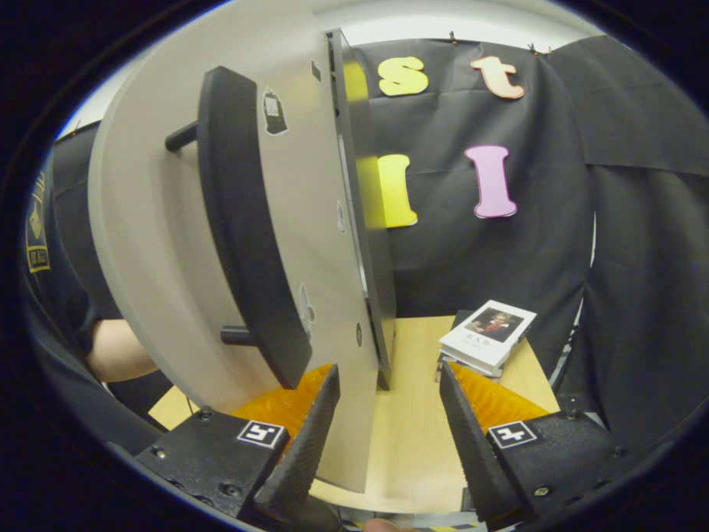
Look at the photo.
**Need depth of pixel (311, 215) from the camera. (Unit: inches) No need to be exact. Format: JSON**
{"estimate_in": 8}

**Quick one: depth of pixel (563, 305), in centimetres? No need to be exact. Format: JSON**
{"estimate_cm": 67}

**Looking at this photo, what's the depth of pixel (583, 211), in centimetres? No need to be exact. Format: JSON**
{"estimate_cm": 56}

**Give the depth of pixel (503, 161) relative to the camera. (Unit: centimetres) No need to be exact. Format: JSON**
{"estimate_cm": 60}

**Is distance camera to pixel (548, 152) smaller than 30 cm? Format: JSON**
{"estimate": false}

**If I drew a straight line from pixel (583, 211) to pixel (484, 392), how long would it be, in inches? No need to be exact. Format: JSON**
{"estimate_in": 36}

